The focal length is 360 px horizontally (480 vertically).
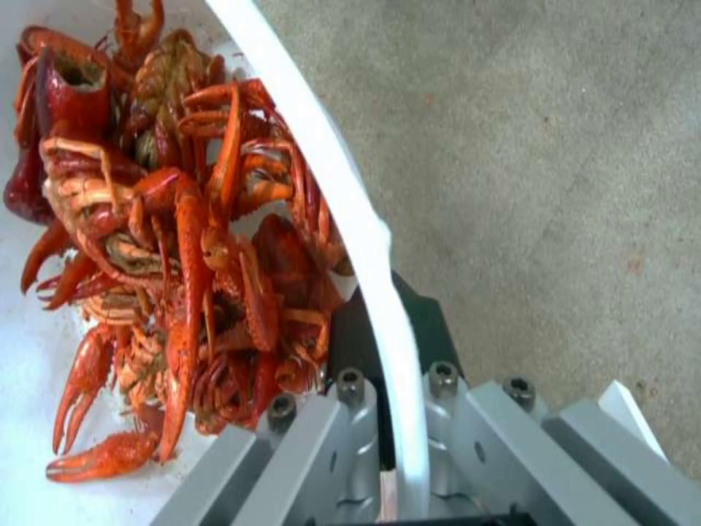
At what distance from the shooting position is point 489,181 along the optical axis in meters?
0.654

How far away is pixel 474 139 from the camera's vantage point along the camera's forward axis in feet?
2.123

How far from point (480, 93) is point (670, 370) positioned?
0.525 metres

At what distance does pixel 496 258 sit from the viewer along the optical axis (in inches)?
26.64

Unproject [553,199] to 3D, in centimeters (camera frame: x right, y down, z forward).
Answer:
(36.3, -8.7, 63.2)

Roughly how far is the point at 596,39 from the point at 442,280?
15.50 inches

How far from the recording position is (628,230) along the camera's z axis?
2.071 feet

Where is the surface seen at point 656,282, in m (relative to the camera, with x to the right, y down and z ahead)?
(0.557, 0.024, 0.642)

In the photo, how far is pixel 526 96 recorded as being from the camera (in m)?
0.610

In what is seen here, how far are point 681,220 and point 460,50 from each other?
45.7 cm

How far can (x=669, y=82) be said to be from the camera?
0.558m

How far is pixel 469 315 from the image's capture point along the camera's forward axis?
0.716 m

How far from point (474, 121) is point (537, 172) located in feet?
0.430

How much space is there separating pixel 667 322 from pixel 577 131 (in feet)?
1.069

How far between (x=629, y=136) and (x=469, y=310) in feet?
1.137

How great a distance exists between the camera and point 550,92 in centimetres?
59.9

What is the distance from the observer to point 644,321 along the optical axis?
2.148 feet

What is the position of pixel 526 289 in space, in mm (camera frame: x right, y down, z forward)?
(333, 36, 675)
